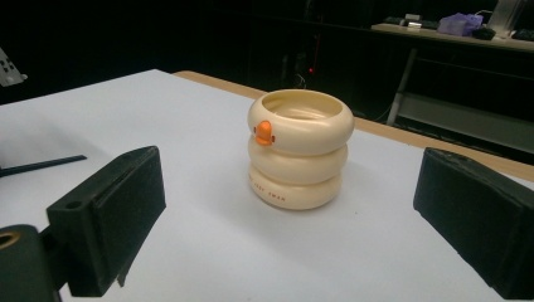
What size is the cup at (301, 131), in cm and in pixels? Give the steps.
Real span ≈ 12.6 cm
Endpoints: (301, 89), (301, 209)
Span in the image = 209 − 89 = 120 px
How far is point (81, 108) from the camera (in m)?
0.470
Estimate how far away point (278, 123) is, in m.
0.231
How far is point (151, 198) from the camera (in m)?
0.083
